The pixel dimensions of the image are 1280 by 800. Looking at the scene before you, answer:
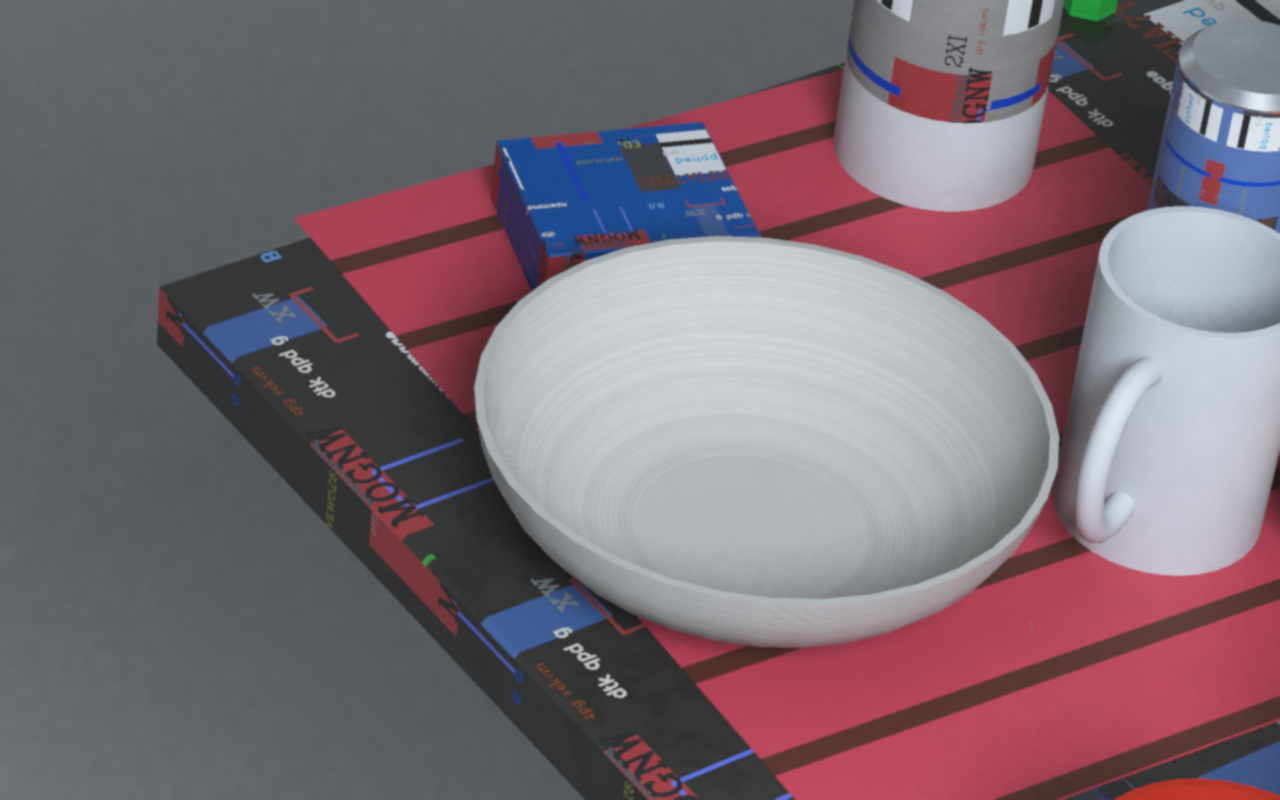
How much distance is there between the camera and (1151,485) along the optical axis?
1.578 metres

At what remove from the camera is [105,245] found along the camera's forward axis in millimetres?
3139

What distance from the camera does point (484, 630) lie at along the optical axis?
1548 mm

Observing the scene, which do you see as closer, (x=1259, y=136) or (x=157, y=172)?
(x=1259, y=136)

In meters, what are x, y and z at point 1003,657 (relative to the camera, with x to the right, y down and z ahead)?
(0.120, 0.085, 1.558)

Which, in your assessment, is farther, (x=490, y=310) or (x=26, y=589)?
(x=26, y=589)

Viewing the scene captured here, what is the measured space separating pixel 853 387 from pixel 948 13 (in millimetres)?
154

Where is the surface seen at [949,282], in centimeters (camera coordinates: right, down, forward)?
(11.2, -4.3, 171.8)

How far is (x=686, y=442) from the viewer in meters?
1.622

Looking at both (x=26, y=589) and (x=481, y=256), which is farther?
(x=26, y=589)

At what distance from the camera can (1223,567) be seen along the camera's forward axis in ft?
5.268

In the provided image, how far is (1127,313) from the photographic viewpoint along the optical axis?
1548 mm

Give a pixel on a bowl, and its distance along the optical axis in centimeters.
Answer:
(764, 438), 162.8 centimeters

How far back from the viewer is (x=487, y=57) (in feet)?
11.010

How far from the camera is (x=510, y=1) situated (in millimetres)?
3415

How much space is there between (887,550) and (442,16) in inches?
72.68

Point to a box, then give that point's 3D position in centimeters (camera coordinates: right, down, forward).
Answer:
(611,194), at (-1.0, -7.3, 169.3)

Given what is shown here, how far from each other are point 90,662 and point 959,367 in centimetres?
128.6

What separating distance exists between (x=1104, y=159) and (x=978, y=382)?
0.676 ft
